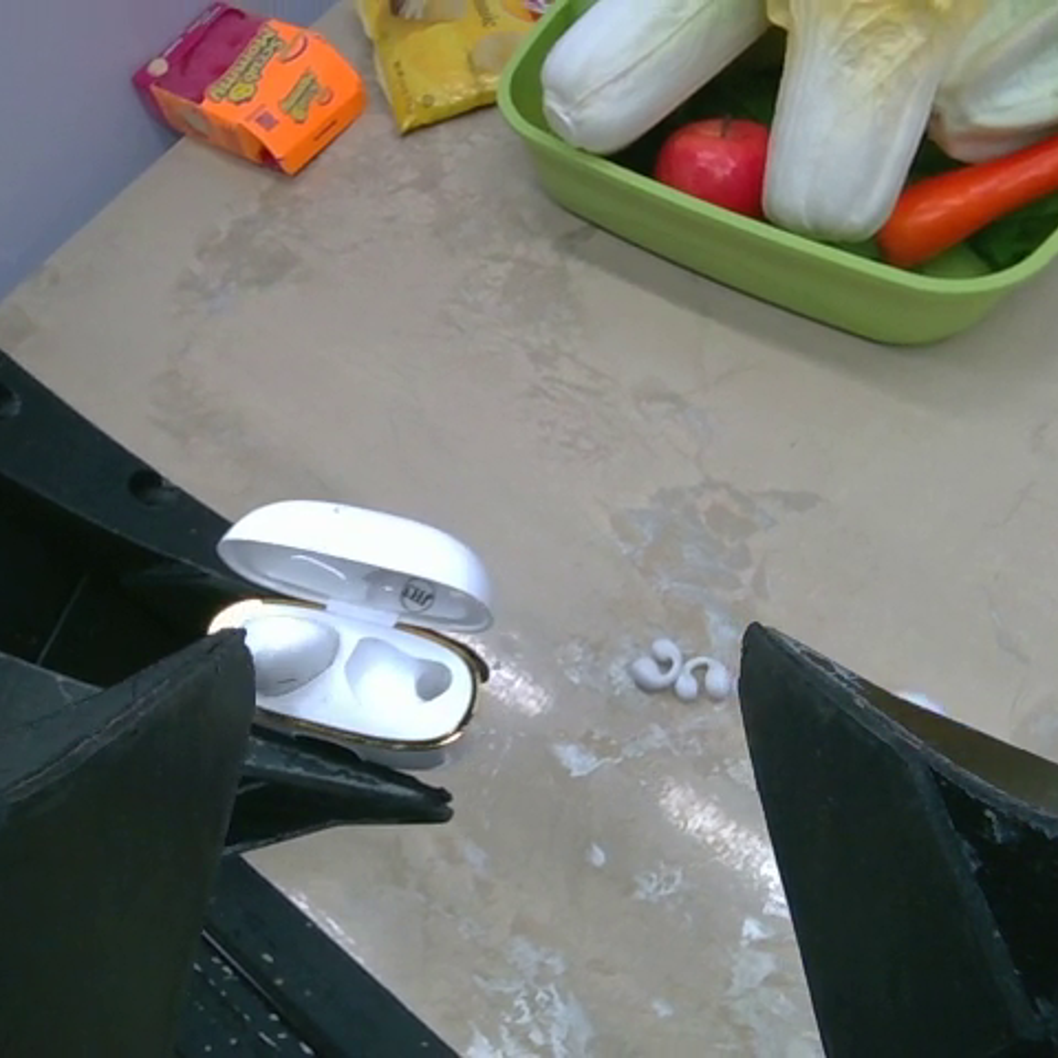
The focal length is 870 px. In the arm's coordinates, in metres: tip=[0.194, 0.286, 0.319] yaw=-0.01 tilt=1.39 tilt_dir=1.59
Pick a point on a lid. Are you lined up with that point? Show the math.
Lid: at (369, 563)
Where the gripper would land, going straight down: (594, 887)
Offset right in the picture ≈ -0.021 m
Offset up in the picture ≈ 0.014 m
Picture right, in the arm's axes = (cos(yaw), sin(yaw)) = (cos(-0.01), sin(-0.01)) = (1.000, -0.010)
Picture up, in the arm's axes = (-sin(yaw), cos(yaw)) = (0.010, 1.000)
Move = offset right × picture right + offset up × picture up = -0.021 × (1.000, -0.010) + 0.014 × (0.010, 1.000) = (-0.021, 0.014) m
Goal = tip + move = (0.194, 0.286) + (-0.021, 0.014) = (0.173, 0.300) m
Length of the move = √((-0.021)² + 0.014²) = 0.025 m
Lined up (within 0.02 m)? 0.025 ≥ 0.02, so no
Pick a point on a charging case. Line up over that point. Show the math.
Charging case: at (360, 662)
Where the gripper would land, going straight down: (594, 887)
Offset right in the picture ≈ -0.027 m
Offset up in the picture ≈ 0.002 m
Picture right, in the arm's axes = (cos(yaw), sin(yaw)) = (cos(-0.01), sin(-0.01)) = (1.000, -0.010)
Picture up, in the arm's axes = (-sin(yaw), cos(yaw)) = (0.010, 1.000)
Move = offset right × picture right + offset up × picture up = -0.027 × (1.000, -0.010) + 0.002 × (0.010, 1.000) = (-0.027, 0.002) m
Goal = tip + move = (0.194, 0.286) + (-0.027, 0.002) = (0.167, 0.288) m
Length of the move = √((-0.027)² + 0.002²) = 0.027 m
Lined up before moving (within 0.02 m)? 0.027 ≥ 0.02, so no
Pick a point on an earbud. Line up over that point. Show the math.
Earbud: at (644, 671)
Where the gripper would land, going straight down: (594, 887)
Offset right in the picture ≈ 0.031 m
Offset up in the picture ≈ 0.101 m
Picture right, in the arm's axes = (cos(yaw), sin(yaw)) = (cos(-0.01), sin(-0.01)) = (1.000, -0.010)
Picture up, in the arm's axes = (-sin(yaw), cos(yaw)) = (0.010, 1.000)
Move = offset right × picture right + offset up × picture up = 0.031 × (1.000, -0.010) + 0.101 × (0.010, 1.000) = (0.032, 0.101) m
Goal = tip + move = (0.194, 0.286) + (0.032, 0.101) = (0.226, 0.387) m
Length of the move = √(0.032² + 0.101²) = 0.106 m
Lined up before moving (within 0.02 m)? 0.106 ≥ 0.02, so no
